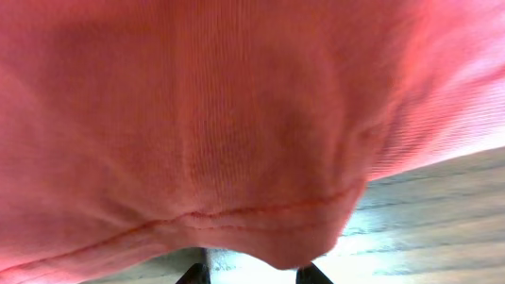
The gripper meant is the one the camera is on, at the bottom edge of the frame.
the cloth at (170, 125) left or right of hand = Left.
